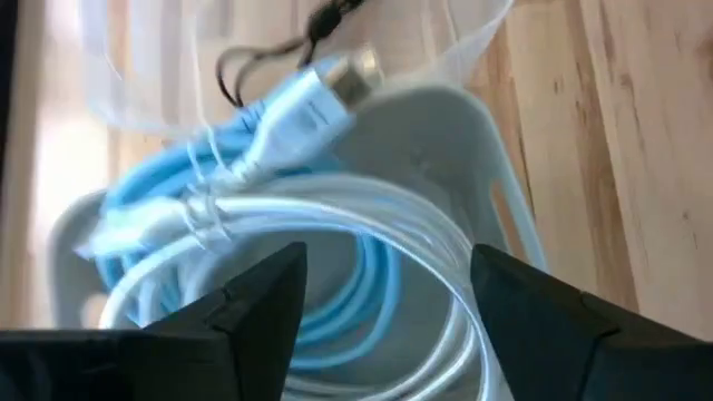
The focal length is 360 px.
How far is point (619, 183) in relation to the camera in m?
0.197

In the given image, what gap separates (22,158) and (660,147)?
0.423 m

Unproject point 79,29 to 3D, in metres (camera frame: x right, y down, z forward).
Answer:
(-0.217, -0.135, 0.278)

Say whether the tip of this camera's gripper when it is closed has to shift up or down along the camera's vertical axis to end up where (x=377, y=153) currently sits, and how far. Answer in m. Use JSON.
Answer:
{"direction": "up", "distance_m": 0.040}

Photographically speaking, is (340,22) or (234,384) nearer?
(234,384)

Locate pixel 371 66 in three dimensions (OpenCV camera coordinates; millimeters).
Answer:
(4, -47, 122)

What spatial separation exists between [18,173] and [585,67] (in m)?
0.394

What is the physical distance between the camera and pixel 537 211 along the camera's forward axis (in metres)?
0.202

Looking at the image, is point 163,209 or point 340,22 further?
point 340,22

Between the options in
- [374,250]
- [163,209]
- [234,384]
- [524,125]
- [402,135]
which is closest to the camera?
[234,384]

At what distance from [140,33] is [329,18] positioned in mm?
156

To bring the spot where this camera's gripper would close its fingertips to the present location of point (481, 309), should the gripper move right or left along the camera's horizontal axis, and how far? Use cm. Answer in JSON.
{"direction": "right", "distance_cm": 2.3}

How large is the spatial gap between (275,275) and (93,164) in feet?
0.817

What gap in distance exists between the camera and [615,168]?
0.653ft

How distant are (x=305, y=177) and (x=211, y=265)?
46 millimetres

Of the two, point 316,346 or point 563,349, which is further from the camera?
point 316,346

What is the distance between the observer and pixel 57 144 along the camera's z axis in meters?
0.264

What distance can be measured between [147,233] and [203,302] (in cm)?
6.6

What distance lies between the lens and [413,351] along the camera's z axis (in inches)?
7.77

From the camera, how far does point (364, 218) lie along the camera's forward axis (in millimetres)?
119

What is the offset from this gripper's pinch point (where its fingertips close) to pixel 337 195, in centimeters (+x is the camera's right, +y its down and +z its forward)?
(-1.8, -2.2, 1.2)

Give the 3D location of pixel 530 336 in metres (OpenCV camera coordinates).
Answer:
(0.036, 0.028, 0.076)

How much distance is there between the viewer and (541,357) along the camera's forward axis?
72 mm

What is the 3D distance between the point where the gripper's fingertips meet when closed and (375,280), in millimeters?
86

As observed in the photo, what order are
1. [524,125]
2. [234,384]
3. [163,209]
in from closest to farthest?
[234,384]
[163,209]
[524,125]

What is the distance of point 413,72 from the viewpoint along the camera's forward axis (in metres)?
0.225

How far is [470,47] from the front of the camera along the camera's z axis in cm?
22.3
